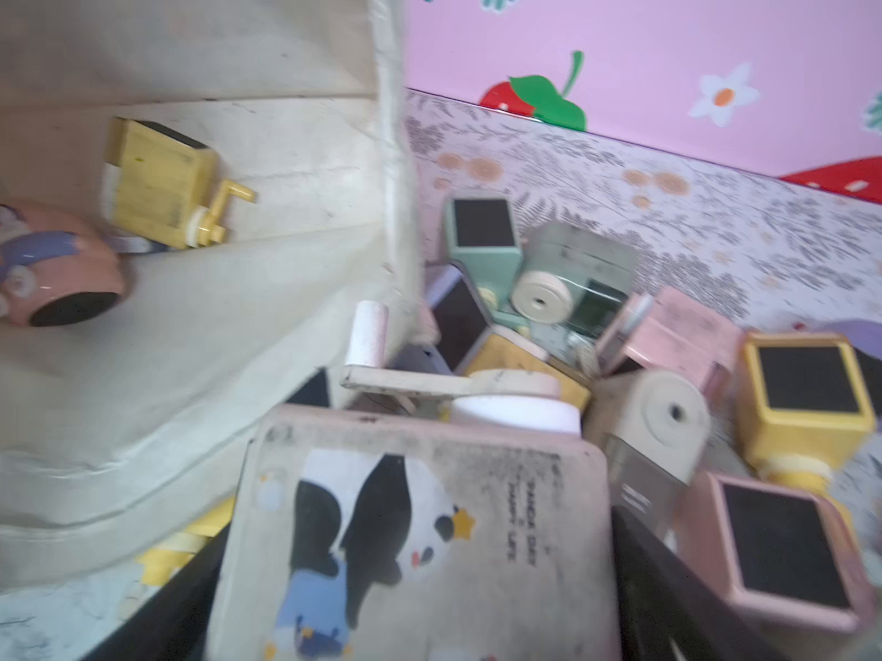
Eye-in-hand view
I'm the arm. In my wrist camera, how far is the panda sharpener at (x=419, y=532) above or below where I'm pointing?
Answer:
Up 0.029 m.
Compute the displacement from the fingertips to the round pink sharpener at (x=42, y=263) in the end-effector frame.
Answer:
Left 0.262 m, up 0.012 m, forward 0.176 m.
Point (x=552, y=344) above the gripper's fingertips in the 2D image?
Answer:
Yes.
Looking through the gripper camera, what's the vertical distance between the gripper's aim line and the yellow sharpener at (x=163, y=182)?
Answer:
Up 0.051 m.
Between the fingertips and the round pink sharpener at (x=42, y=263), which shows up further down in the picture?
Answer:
The fingertips.
